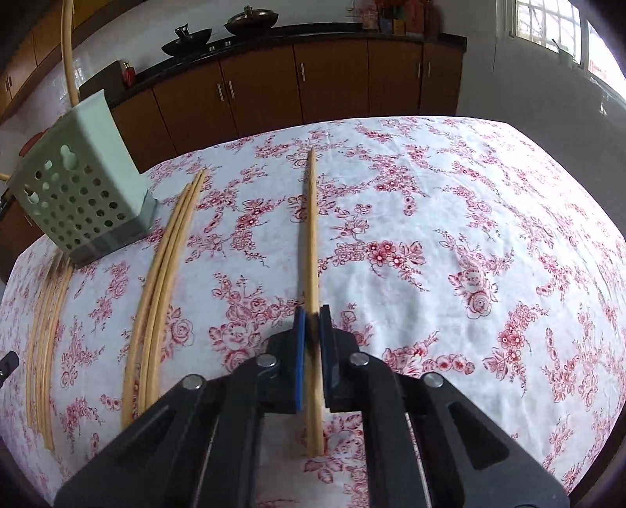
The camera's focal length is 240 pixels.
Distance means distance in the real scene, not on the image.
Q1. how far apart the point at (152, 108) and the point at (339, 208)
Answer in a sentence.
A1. distance from the point at (152, 108) to the point at (339, 208) is roughly 132.6 centimeters

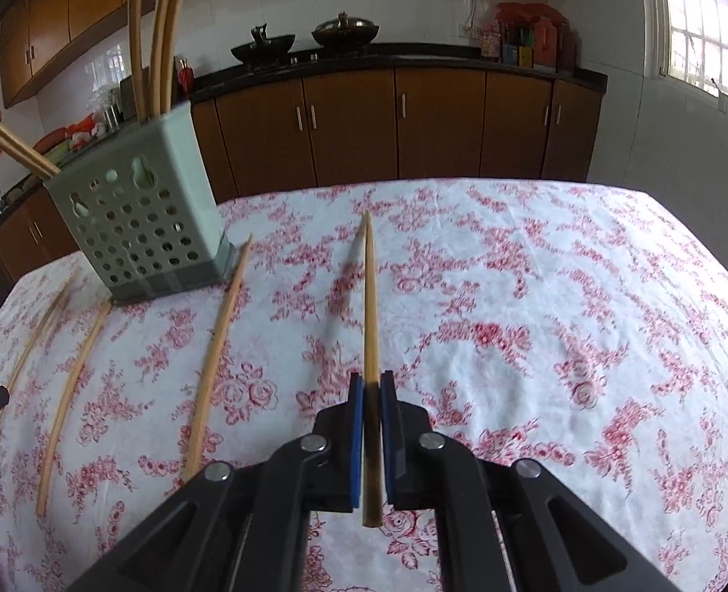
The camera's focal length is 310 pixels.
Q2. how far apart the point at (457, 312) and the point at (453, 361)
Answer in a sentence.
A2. distance from the point at (457, 312) to the point at (453, 361) is roughly 4.0 centimeters

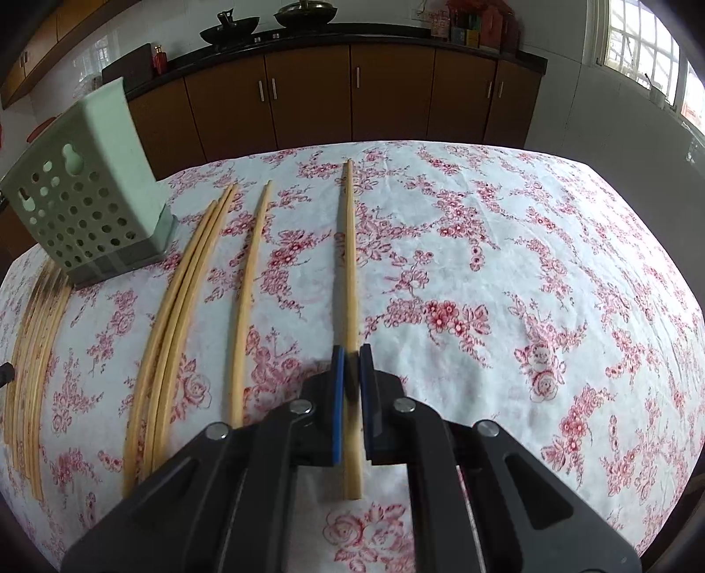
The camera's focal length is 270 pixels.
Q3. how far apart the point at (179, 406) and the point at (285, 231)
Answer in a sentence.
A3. distance from the point at (179, 406) to the point at (285, 231) is roughly 13.5 centimeters

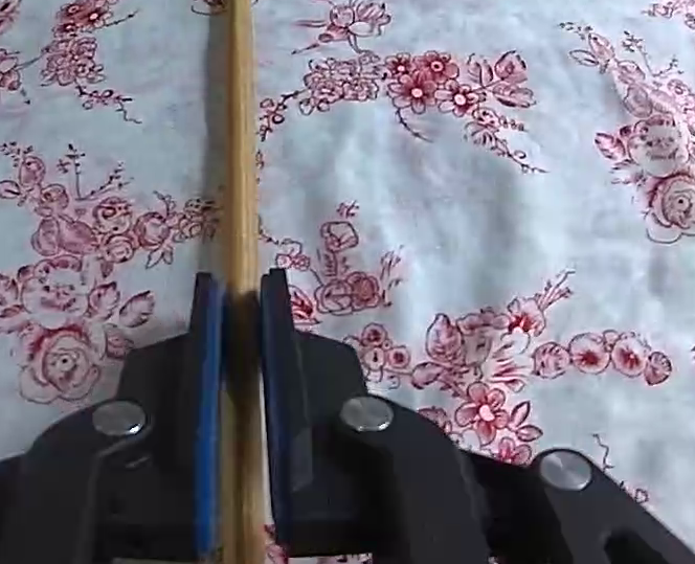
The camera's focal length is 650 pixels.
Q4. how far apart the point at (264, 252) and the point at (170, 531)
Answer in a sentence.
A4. distance from the point at (264, 252) to the point at (170, 531) is roughly 7.8 centimeters

